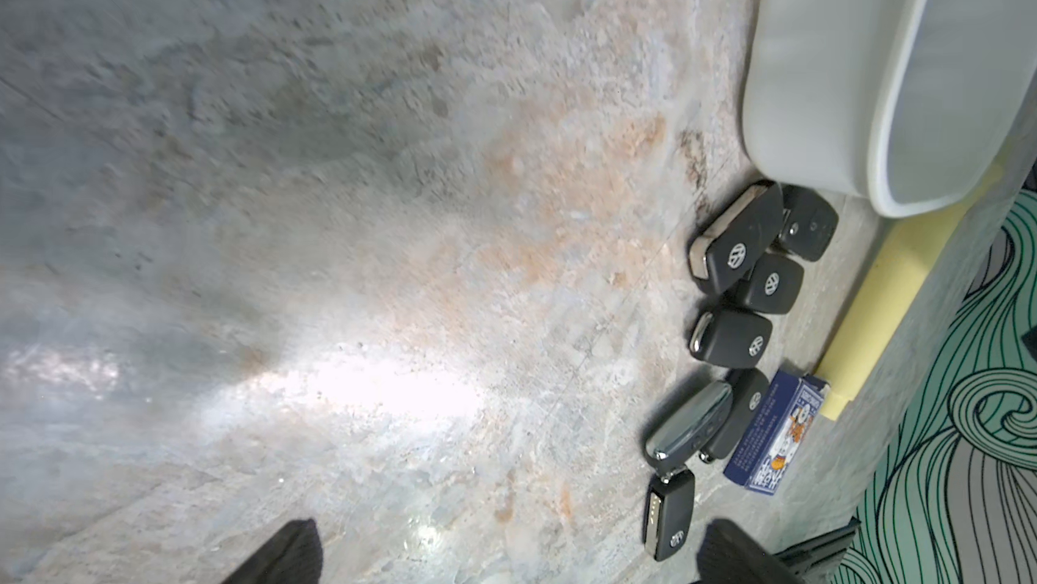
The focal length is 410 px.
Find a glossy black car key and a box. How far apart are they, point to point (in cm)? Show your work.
Glossy black car key: pixel (669, 495), depth ≈ 26.2 cm
Box: pixel (763, 455), depth ≈ 31.1 cm
Offset across the image ≈ 9.2 cm
Depth offset = 31.1 - 26.2 = 4.9 cm
Distance = sqrt(offset across the image^2 + depth offset^2) = sqrt(9.2^2 + 4.9^2) = 10.4 cm
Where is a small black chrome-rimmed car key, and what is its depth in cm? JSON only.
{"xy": [767, 289], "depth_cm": 23.9}
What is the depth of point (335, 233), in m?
0.125
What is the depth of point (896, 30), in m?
0.139
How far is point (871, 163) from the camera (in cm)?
15.6
